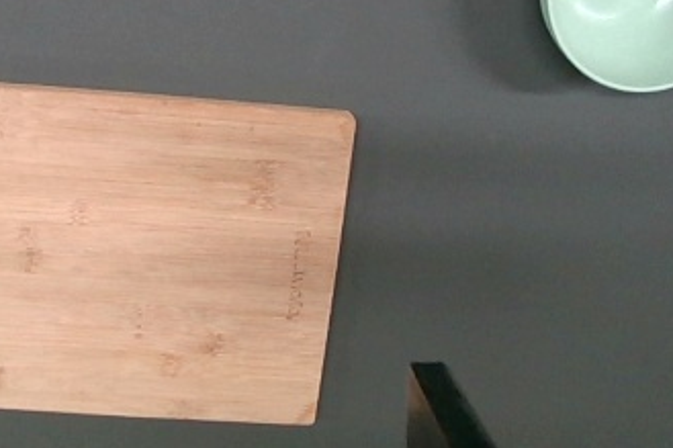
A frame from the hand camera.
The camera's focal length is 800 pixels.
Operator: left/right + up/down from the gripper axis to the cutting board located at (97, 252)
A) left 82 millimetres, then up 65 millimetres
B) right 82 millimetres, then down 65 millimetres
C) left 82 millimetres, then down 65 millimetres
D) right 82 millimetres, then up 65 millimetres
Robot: C) left 82 millimetres, then down 65 millimetres
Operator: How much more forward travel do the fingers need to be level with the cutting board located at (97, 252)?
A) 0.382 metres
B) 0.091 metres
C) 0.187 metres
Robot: A) 0.382 metres
